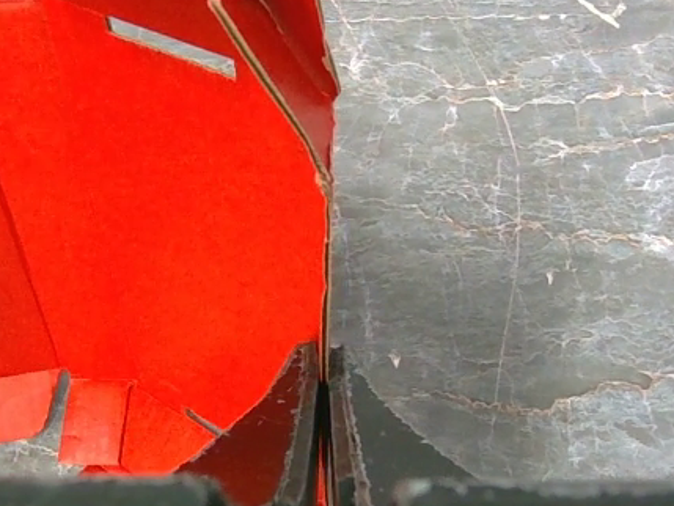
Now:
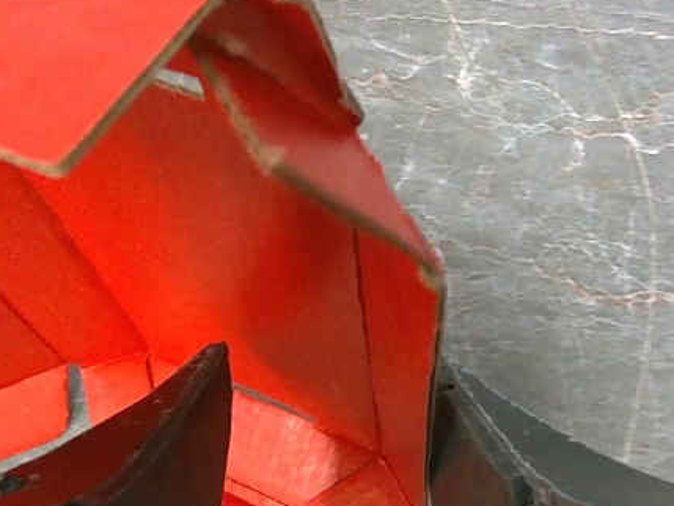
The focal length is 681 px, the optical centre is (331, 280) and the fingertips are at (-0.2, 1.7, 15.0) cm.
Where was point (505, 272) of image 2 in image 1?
[392, 217]
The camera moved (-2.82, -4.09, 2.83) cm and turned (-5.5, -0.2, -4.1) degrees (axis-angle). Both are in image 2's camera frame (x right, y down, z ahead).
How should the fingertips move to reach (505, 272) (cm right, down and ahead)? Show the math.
Match in image 1: (392, 217)
Lens distortion: small
Corrected for the turn = (392, 217) rotated by (5.5, 0.2, 4.1) degrees = (402, 155)
Parallax in y = 155 - 272 = -117 px
Pixels from centre = 155 - 280 = -125 px
Depth = (focal length * move down - pixels from centre * move ahead) / parallax = (681 * (-4.09) - (-125) * 2.83) / (-117) = (-2785.29 - (-353.75)) / (-117) = -2431.54 / (-117) = 20.8 cm
Right of the camera = (x - centre x) * depth / focal length = (505 - 331) * 20.8 / 681 = 5.3 cm
Down from the camera = (y - centre y) * depth / focal length = (272 - 280) * 20.8 / 681 = -0.2 cm
Offset = (right, down, depth) - fingertips = (5.3, -0.2, 20.8) - (-0.2, 1.7, 15.0) = (5.5, -1.9, 5.8) cm
Would the fingertips close on that exact spot? no
